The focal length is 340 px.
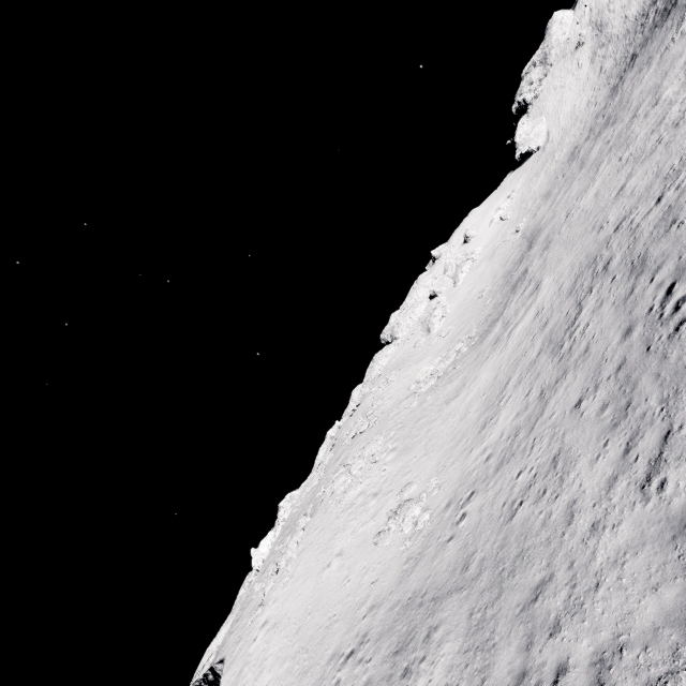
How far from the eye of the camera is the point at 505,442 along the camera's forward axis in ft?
54.1

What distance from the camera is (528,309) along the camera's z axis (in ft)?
86.2

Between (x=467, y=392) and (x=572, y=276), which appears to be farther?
(x=467, y=392)

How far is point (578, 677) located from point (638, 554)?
8.90 feet

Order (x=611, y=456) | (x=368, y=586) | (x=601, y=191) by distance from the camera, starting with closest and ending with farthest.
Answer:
(x=611, y=456) < (x=368, y=586) < (x=601, y=191)

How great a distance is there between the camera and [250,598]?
33.5 meters

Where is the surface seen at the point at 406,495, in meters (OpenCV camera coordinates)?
(4.11, 9.85, 22.11)

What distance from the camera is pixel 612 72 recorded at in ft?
188

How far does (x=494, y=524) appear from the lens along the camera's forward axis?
42.5 ft

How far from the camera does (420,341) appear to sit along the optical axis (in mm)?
58031

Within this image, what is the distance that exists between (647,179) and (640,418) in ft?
61.3

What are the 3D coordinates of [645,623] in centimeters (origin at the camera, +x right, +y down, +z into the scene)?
(558, 517, 632)

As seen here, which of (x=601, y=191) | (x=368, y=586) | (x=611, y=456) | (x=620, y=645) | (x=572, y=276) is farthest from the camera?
(x=601, y=191)

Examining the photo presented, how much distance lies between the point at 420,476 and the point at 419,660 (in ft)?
37.8

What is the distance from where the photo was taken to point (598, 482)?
9547 millimetres

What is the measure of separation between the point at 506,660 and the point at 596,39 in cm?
9937

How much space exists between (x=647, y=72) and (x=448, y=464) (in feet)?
154

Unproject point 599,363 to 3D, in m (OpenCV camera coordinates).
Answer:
(9.86, 0.80, 13.17)

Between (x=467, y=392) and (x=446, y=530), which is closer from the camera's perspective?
(x=446, y=530)

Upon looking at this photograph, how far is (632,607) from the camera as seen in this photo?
22.0 ft

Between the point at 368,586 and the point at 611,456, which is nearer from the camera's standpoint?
the point at 611,456

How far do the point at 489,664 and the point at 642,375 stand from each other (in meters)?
9.27

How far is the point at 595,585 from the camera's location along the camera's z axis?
7695 millimetres
